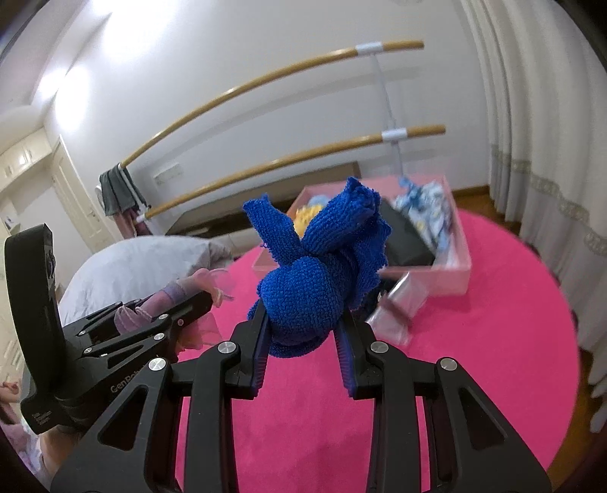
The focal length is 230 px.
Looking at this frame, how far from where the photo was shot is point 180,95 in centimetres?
103.0

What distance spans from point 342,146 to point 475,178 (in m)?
0.92

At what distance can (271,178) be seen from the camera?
4.441 ft

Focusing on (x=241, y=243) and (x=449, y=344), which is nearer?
(x=449, y=344)

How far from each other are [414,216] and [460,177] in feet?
4.15

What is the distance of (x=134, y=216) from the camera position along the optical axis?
4.381 ft

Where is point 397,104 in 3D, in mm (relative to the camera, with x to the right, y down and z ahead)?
(485, -710, 956)

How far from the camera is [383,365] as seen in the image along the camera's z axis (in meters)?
0.07

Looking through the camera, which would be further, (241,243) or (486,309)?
(241,243)

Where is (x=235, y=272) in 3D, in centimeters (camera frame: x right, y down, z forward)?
(-11.4, 4.6, 39.9)

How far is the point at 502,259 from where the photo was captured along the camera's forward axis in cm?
19.7

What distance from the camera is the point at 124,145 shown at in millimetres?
1237

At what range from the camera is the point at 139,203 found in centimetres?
132.8

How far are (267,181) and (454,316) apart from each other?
1.32 metres

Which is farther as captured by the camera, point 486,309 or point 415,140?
point 415,140

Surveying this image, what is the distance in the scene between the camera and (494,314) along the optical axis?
0.522 feet

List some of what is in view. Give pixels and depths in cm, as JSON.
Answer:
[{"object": "knotted blue knit cloth", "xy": [323, 261], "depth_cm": 10.1}]

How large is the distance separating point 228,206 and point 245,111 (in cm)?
56.4
